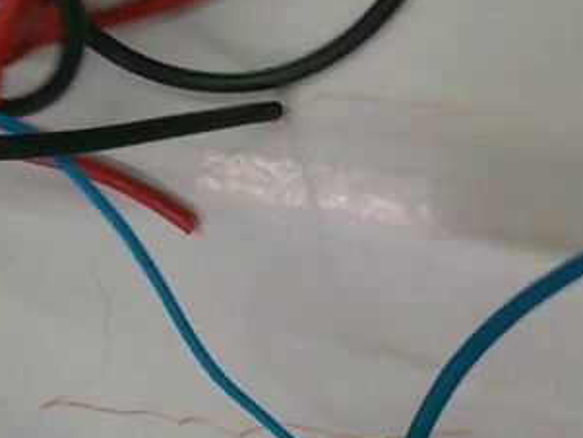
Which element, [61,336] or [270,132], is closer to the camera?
[270,132]

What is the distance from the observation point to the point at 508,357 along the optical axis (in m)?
0.12

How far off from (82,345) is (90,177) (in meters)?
0.04

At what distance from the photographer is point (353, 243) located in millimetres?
127

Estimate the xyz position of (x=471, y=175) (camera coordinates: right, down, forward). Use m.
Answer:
(0.028, -0.007, 0.114)

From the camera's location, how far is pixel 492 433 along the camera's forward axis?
0.13 metres

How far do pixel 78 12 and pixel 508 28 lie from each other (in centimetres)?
5.8

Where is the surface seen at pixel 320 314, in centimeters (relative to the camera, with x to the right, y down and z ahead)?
(0.5, 1.7, 13.6)

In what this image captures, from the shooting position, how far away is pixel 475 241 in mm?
119

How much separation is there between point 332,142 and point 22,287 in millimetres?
77

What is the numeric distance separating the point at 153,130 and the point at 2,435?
0.10m

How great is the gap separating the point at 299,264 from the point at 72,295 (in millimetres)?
51

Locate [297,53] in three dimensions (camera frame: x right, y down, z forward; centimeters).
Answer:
(0.1, -2.5, 11.7)

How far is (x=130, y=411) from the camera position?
0.539ft

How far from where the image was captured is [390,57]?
11.2 centimetres

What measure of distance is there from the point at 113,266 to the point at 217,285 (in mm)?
22

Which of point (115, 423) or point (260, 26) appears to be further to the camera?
point (115, 423)

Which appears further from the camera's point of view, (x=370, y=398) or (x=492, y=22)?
(x=370, y=398)

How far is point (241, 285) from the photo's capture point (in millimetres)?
140

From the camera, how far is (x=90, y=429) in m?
0.17

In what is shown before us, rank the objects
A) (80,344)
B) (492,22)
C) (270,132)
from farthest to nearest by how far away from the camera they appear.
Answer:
(80,344) > (270,132) > (492,22)

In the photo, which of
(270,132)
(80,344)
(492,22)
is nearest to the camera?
(492,22)

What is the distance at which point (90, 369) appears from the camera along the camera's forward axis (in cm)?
16.3
